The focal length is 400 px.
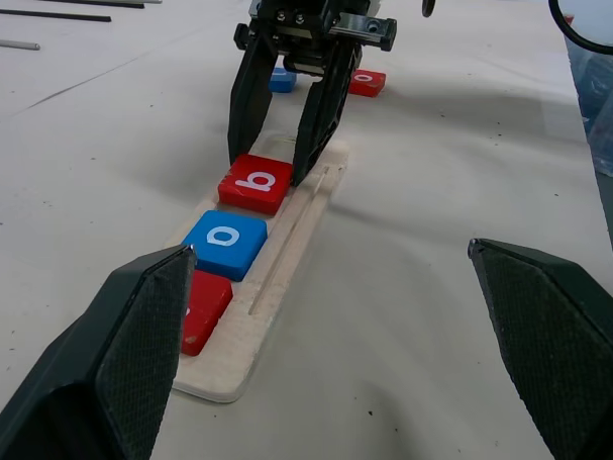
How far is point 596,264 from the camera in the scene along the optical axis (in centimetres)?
18.0

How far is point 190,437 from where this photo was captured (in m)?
0.12

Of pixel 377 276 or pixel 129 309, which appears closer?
pixel 129 309

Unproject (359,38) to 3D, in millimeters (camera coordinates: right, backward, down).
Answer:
(26, -198, -96)

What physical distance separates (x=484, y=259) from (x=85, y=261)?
0.516 feet

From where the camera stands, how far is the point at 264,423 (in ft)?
0.40

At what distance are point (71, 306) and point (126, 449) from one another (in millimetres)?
108

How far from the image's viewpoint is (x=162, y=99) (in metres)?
0.30

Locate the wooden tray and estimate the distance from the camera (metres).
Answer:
(280, 295), 0.157 metres

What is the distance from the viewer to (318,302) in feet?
0.52

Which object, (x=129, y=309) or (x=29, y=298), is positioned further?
(x=29, y=298)

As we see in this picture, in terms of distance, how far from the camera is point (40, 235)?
0.18 m

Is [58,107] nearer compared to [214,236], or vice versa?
[214,236]

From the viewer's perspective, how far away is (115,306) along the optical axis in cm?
6.7

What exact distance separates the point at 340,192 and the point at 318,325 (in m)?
0.09

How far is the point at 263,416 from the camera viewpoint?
12.2cm

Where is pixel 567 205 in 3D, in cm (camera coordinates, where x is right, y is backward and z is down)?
(14.0, -21.3, -1.3)
